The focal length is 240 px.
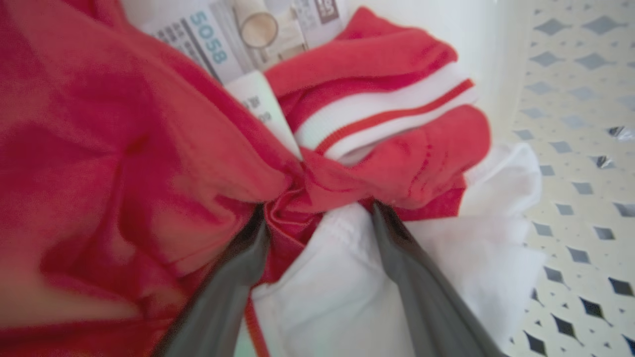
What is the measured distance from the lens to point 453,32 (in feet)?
0.337

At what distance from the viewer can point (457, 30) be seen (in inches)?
4.02

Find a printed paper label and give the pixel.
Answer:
[198,39]
